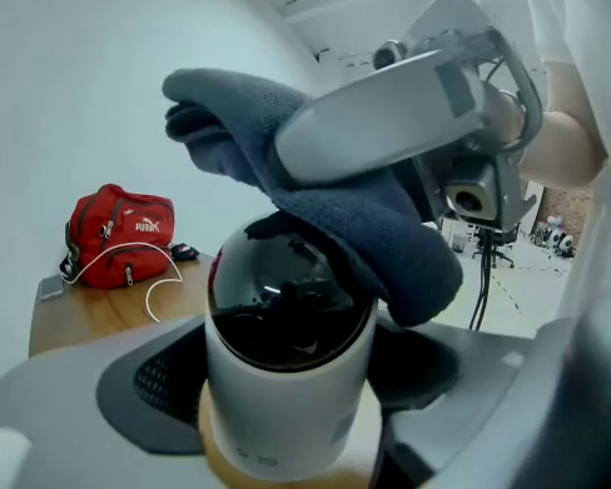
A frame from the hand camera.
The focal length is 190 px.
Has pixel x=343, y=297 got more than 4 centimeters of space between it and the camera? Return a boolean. True
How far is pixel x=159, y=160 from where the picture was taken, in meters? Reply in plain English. Seen from the camera, pixel x=159, y=160 lies at a depth of 0.629 meters.
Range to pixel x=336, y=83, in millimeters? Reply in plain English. The distance from the camera to pixel x=336, y=83 is 2100 millimeters.
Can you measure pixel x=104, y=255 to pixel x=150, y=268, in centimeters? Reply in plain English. The actual distance between pixel x=104, y=255 and pixel x=150, y=268 is close to 13.7 centimeters.
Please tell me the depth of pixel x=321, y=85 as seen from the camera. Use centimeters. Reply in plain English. The camera sees pixel x=321, y=85 at a depth of 213.8 centimeters.
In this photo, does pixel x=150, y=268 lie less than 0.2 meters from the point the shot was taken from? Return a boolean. False
